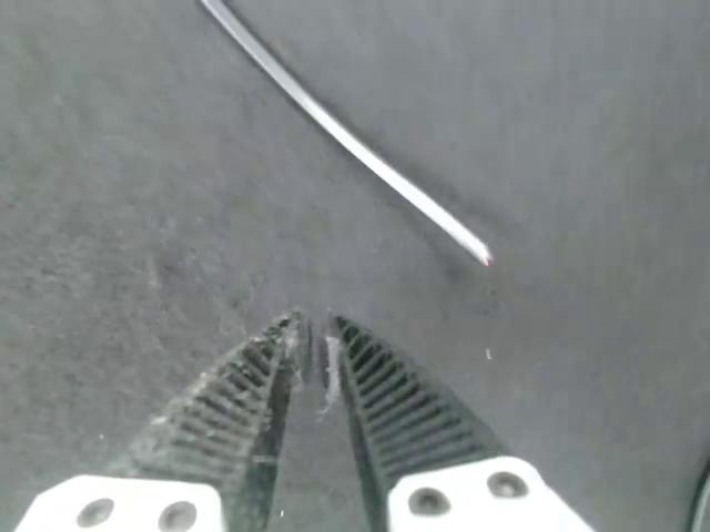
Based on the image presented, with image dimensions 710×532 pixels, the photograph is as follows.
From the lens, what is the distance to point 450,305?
0.170 metres

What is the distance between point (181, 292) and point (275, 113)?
65mm

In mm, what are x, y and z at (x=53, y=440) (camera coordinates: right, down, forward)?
(-106, 65, 182)

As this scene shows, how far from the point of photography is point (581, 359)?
180 millimetres

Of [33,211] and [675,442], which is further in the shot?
[675,442]

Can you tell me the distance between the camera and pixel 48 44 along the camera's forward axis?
139mm

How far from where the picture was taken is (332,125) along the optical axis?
0.488 ft

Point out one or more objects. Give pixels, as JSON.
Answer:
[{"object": "thin cable", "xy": [355, 150]}]

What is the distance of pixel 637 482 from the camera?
19.9cm

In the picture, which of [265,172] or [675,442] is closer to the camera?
[265,172]

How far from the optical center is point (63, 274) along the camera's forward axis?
0.161 metres

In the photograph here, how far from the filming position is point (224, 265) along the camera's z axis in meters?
0.162

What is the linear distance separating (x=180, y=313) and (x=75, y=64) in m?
0.079

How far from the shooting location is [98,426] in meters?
0.180

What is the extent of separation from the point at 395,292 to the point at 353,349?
0.186ft

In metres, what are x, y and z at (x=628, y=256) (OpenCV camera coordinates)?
(0.093, -0.001, 0.168)

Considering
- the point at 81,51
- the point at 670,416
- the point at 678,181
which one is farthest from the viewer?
the point at 670,416
